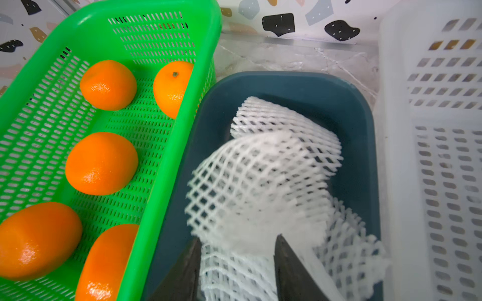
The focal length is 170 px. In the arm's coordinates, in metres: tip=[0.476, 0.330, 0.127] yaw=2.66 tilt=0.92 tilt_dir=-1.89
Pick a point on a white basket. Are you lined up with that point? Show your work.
White basket: pixel (429, 102)
Going straight down, the gripper lands at: (257, 240)
Offset right in the image ~ 0.189 m
Offset up in the image ~ 0.125 m
Image right, in the arm's axes = (cos(yaw), sin(yaw)) = (cos(2.66), sin(2.66)) = (-0.886, 0.463)
Image up, in the arm's axes = (-sin(yaw), cos(yaw)) = (-0.463, -0.886)
Move = offset right * image right + offset up * image up = 0.189 * (-0.886, 0.463) + 0.125 * (-0.463, -0.886) = (-0.225, -0.023) m
Target = tip + move = (0.476, 0.330) + (-0.225, -0.023) = (0.251, 0.307) m
Length of the move = sqrt((-0.225)**2 + (-0.023)**2) = 0.226 m
Lined up (within 0.02 m)? 0.226 >= 0.02, so no
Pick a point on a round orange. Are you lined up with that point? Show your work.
Round orange: pixel (103, 161)
Going straight down, the gripper lands at: (257, 240)
Offset right in the image ~ -0.168 m
Offset up in the image ~ 0.076 m
Image right, in the arm's axes = (cos(yaw), sin(yaw)) = (cos(2.66), sin(2.66)) = (-0.886, 0.463)
Image up, in the arm's axes = (-sin(yaw), cos(yaw)) = (-0.463, -0.886)
Move = offset right * image right + offset up * image up = -0.168 * (-0.886, 0.463) + 0.076 * (-0.463, -0.886) = (0.114, -0.145) m
Target = tip + move = (0.476, 0.330) + (0.114, -0.145) = (0.590, 0.185) m
Length of the move = sqrt(0.114**2 + (-0.145)**2) = 0.184 m
Lined up (within 0.02 m)? 0.184 >= 0.02, so no
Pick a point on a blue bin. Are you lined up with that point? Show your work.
Blue bin: pixel (323, 97)
Going straight down, the gripper lands at: (257, 240)
Offset right in the image ~ 0.080 m
Offset up in the image ~ 0.127 m
Image right, in the arm's axes = (cos(yaw), sin(yaw)) = (cos(2.66), sin(2.66)) = (-0.886, 0.463)
Image up, in the arm's axes = (-sin(yaw), cos(yaw)) = (-0.463, -0.886)
Move = offset right * image right + offset up * image up = 0.080 * (-0.886, 0.463) + 0.127 * (-0.463, -0.886) = (-0.130, -0.075) m
Target = tip + move = (0.476, 0.330) + (-0.130, -0.075) = (0.346, 0.255) m
Length of the move = sqrt((-0.130)**2 + (-0.075)**2) = 0.150 m
Lined up (within 0.02 m)? 0.150 >= 0.02, so no
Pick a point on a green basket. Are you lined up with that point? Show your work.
Green basket: pixel (144, 33)
Going straight down, the gripper lands at: (257, 240)
Offset right in the image ~ -0.155 m
Offset up in the image ~ 0.266 m
Image right, in the arm's axes = (cos(yaw), sin(yaw)) = (cos(2.66), sin(2.66)) = (-0.886, 0.463)
Image up, in the arm's axes = (-sin(yaw), cos(yaw)) = (-0.463, -0.886)
Move = offset right * image right + offset up * image up = -0.155 * (-0.886, 0.463) + 0.266 * (-0.463, -0.886) = (0.014, -0.307) m
Target = tip + move = (0.476, 0.330) + (0.014, -0.307) = (0.490, 0.023) m
Length of the move = sqrt(0.014**2 + (-0.307)**2) = 0.307 m
Lined up (within 0.02 m)? 0.307 >= 0.02, so no
